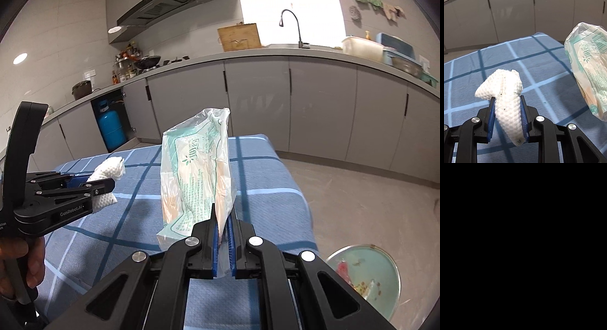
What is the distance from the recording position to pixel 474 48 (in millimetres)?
1189

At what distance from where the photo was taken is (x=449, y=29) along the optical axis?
93.5cm

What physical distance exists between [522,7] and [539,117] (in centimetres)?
104.5

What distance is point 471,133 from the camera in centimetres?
5.9

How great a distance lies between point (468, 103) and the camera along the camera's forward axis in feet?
0.699

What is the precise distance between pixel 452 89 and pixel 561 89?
0.275 m

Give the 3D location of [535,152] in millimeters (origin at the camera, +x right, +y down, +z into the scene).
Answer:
(22, 122, 158)

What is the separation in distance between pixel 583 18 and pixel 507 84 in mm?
1224

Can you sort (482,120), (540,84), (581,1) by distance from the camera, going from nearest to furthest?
(482,120) → (540,84) → (581,1)

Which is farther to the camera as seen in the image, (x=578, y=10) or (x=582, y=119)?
(x=578, y=10)

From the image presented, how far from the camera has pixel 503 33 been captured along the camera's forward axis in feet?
3.472

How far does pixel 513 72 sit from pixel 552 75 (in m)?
0.156

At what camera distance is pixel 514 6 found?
2.718ft

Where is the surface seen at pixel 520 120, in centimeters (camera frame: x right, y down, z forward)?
(-0.4, 3.8, 10.0)

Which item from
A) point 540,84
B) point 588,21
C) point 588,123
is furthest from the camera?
point 588,21

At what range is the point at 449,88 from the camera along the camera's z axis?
0.778 ft

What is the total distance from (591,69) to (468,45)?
4.419 ft

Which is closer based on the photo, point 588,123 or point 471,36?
point 588,123

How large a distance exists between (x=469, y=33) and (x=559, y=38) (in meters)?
1.036

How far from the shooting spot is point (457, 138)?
59 mm

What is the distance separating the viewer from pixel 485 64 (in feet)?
0.953

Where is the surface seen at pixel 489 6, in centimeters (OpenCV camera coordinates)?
(-31.8, -71.8, 81.2)

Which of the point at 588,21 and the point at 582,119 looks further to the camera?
the point at 588,21
